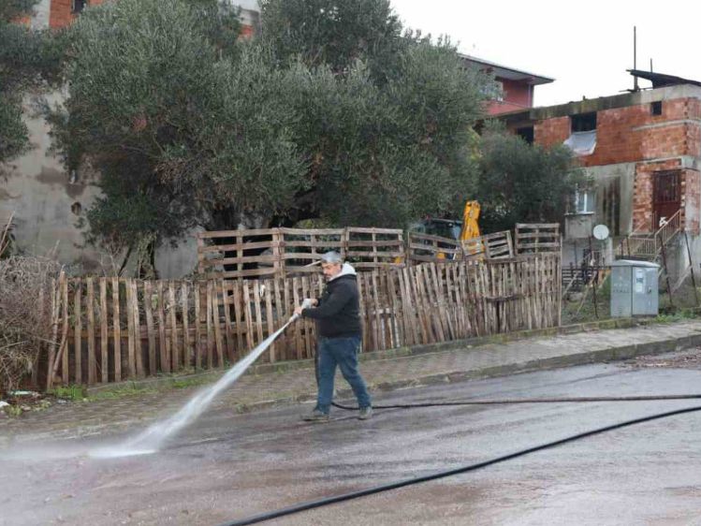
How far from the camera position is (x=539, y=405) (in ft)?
29.1

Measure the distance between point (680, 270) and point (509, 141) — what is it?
23.1 ft

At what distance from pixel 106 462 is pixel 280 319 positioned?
540 centimetres

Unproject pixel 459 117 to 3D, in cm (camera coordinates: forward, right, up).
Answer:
(1524, 188, 253)

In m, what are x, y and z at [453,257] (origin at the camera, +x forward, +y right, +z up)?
(15.41, 1.81, 0.09)

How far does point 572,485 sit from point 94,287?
6.46 meters

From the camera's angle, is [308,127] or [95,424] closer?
[95,424]

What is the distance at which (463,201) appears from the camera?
73.3ft

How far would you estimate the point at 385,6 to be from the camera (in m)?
16.3

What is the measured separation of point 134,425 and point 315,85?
747 centimetres

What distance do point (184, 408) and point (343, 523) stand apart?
4548mm

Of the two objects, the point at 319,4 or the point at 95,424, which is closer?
the point at 95,424

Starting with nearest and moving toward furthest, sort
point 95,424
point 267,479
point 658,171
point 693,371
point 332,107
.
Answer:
point 267,479
point 95,424
point 693,371
point 332,107
point 658,171

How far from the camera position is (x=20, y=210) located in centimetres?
2003

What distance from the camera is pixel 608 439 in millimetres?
7003

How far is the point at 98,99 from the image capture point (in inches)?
530

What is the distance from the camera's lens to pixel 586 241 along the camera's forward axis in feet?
102

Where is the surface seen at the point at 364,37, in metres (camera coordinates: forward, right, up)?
(16.40, 0.26, 4.23)

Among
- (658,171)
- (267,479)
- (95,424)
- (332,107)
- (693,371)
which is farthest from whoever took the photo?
(658,171)

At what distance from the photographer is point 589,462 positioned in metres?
6.18

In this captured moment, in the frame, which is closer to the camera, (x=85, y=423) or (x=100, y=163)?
(x=85, y=423)

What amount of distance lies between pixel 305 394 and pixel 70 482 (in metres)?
4.18

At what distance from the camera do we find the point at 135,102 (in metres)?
13.2
